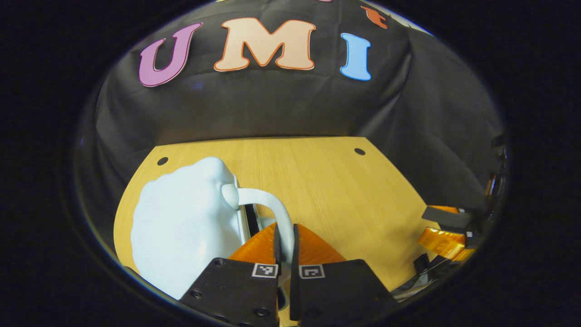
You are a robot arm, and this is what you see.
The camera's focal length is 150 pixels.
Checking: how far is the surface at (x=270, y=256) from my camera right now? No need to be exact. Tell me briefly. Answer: Maybe 0.08 metres.
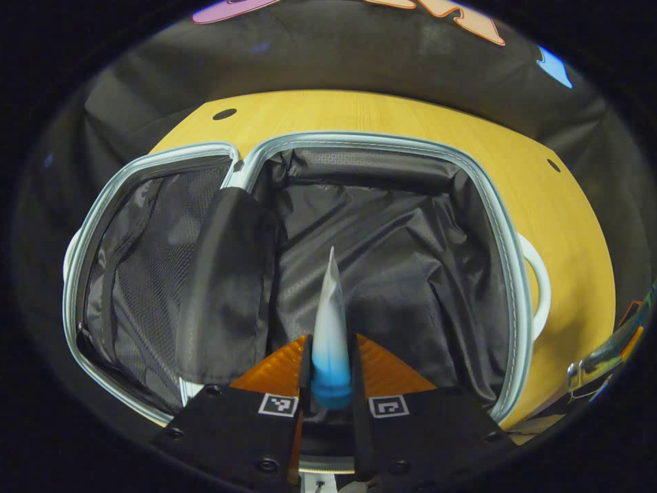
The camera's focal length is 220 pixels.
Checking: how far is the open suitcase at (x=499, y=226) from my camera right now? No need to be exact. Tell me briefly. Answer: Maybe 0.14 metres.
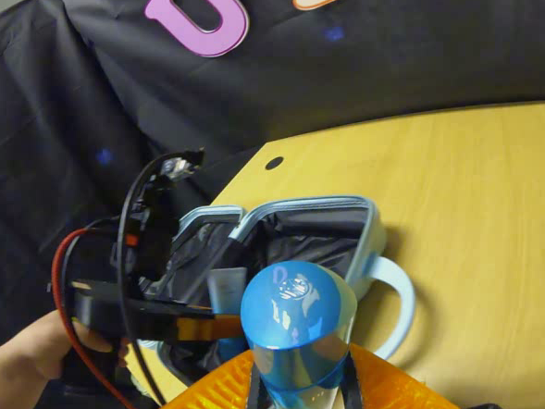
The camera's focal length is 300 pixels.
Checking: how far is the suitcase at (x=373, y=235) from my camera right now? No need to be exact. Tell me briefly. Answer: Maybe 0.35 metres.
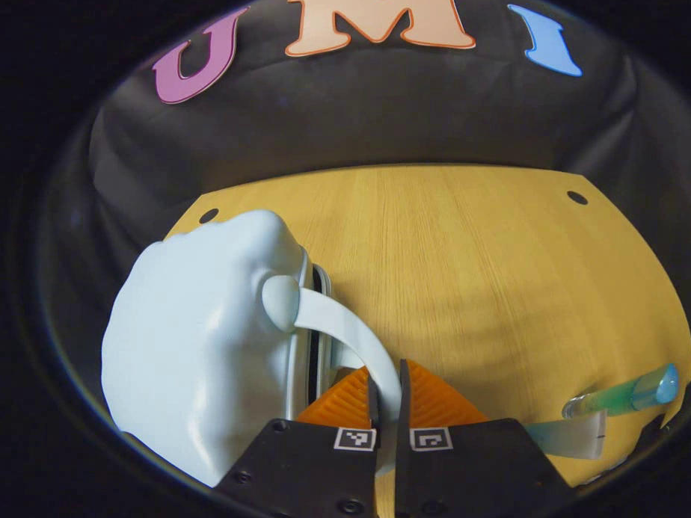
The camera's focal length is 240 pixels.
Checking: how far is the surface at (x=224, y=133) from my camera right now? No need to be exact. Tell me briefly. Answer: Maybe 0.43 metres.
